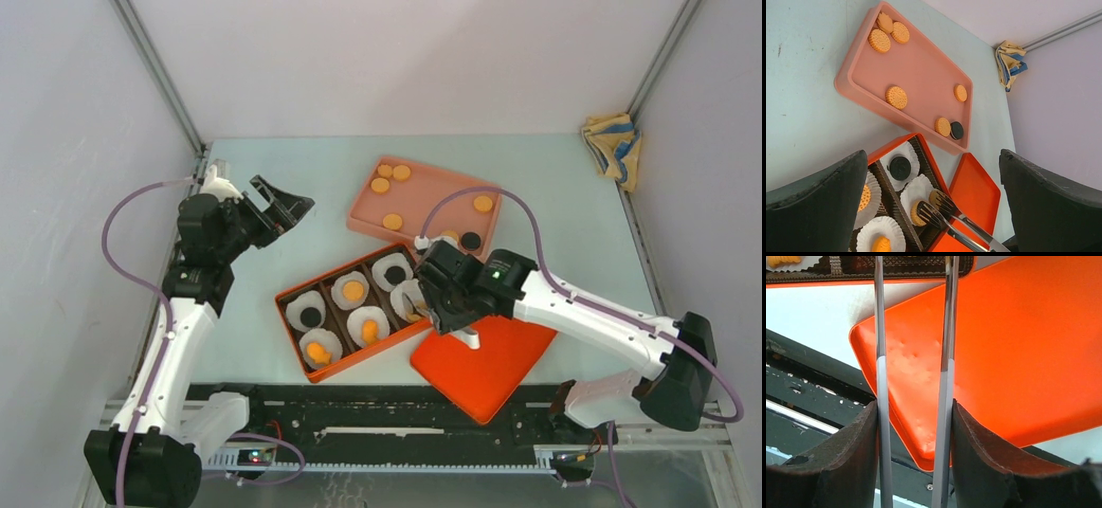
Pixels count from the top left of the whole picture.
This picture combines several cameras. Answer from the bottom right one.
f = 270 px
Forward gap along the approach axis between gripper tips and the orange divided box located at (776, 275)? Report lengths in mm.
~126 mm
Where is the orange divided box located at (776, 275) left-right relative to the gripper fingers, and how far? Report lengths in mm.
left by 117 mm
